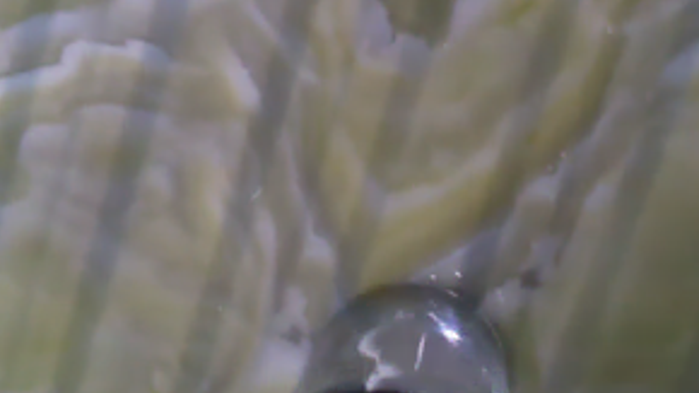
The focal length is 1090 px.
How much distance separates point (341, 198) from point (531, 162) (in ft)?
0.208

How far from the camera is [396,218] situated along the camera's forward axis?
1.172 feet

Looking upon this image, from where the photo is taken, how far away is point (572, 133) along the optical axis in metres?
0.342

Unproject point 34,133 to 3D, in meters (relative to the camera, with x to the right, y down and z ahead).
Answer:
(-0.103, -0.021, 0.369)

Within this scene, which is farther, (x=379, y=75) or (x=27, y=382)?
(x=27, y=382)

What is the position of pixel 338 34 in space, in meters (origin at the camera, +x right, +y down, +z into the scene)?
(-0.003, -0.052, 0.347)

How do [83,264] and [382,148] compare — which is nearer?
[382,148]

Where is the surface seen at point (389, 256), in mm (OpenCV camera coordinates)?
(13, 20, 360)

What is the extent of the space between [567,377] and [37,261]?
182mm

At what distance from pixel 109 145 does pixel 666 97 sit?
0.181 m

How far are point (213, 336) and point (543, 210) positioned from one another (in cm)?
11.9

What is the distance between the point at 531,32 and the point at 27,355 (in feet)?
0.667

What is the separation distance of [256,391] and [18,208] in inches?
3.96

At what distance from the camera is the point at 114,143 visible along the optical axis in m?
0.366

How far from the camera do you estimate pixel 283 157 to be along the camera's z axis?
358 millimetres

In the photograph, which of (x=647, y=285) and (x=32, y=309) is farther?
(x=32, y=309)

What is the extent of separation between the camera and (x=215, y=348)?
376 mm

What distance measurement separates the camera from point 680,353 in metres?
0.353

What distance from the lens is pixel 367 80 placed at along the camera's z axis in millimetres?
349

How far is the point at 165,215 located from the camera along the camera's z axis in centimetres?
36.8

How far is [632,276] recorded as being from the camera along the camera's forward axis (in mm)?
350
